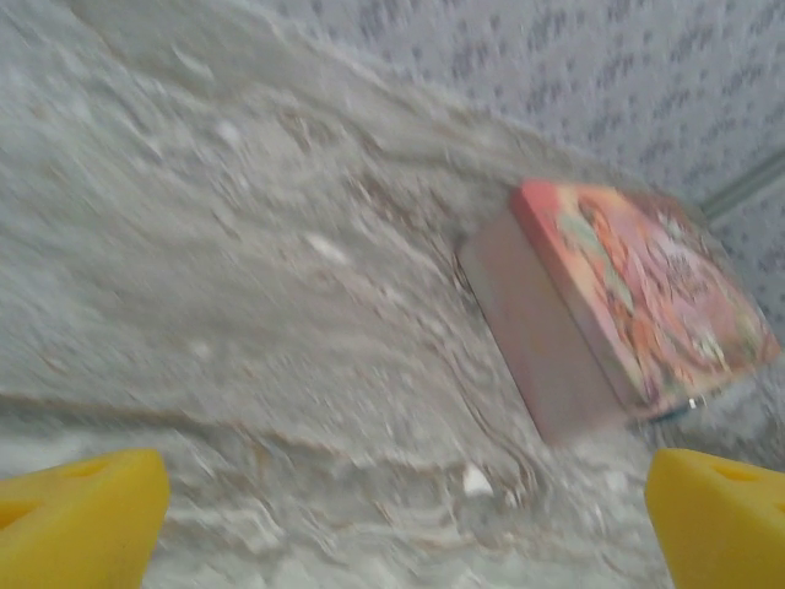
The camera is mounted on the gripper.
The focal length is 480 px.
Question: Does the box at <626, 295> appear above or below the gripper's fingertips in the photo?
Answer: above

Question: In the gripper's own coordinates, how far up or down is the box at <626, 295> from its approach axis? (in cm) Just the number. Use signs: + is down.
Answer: 7.1

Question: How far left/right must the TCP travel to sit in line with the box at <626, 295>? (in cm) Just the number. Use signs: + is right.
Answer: 15.3

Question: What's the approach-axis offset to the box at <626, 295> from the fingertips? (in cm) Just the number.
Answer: 23.2

